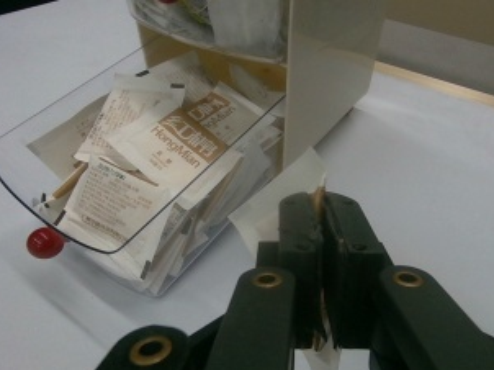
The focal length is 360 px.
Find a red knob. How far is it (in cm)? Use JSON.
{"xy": [44, 241], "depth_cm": 18.8}
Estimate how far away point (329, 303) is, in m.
0.084
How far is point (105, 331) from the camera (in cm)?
19.1
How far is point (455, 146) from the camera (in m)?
0.321
